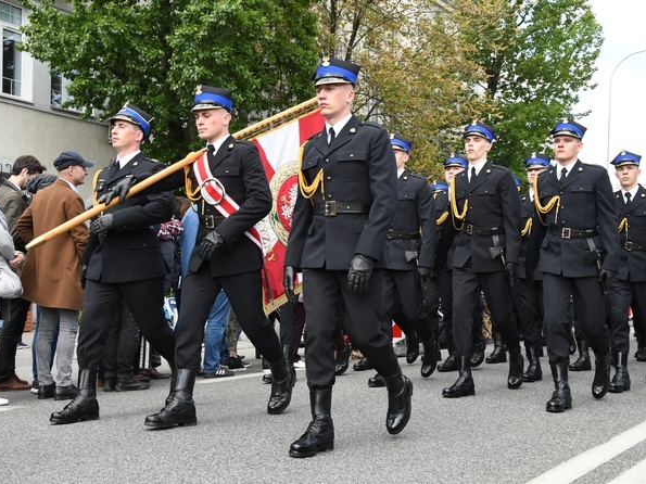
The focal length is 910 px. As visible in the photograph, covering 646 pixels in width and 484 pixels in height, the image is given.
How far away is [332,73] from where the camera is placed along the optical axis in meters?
5.32

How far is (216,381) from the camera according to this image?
852 cm

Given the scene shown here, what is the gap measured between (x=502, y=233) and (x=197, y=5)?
12.5 metres

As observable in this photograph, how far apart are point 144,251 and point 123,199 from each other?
1.49 feet

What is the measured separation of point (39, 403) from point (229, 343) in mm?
3455

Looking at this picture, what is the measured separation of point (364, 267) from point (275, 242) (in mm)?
4136

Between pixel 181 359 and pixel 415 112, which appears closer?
pixel 181 359

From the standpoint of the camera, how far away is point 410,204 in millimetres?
8577

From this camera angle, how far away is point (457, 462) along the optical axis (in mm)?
4728

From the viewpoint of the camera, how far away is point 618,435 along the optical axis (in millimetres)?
5608

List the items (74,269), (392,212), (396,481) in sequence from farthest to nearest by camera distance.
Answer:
(74,269)
(392,212)
(396,481)

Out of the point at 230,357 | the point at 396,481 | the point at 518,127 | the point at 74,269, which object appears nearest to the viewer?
the point at 396,481

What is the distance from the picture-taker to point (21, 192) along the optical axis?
27.6 feet

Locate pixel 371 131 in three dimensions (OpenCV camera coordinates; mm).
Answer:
(285, -643, 5291)

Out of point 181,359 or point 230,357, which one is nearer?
point 181,359

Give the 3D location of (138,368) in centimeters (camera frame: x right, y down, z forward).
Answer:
(-177, 121, 868)

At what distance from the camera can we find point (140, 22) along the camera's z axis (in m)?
19.8

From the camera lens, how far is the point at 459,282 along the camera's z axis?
761 cm

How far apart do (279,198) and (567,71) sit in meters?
26.1

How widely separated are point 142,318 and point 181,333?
583 mm

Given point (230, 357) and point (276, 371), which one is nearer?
point (276, 371)

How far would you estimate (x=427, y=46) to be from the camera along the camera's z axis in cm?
2469

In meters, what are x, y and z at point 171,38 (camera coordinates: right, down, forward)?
(-3.14, -4.20, 18.68)
